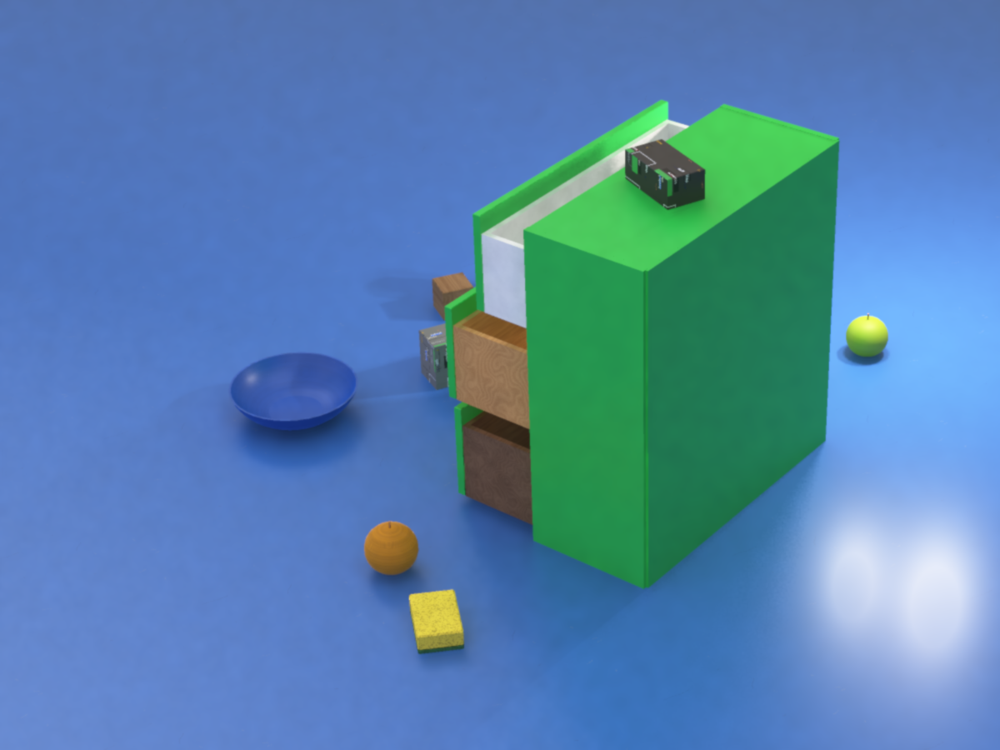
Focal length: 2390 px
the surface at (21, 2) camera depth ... 499 centimetres.
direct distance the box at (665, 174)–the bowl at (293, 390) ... 83 centimetres.
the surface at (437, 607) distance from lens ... 312 centimetres.
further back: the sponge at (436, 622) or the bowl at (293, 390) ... The bowl.
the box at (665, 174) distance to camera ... 306 centimetres.
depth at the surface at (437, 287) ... 380 centimetres.
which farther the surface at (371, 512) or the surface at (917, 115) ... The surface at (917, 115).
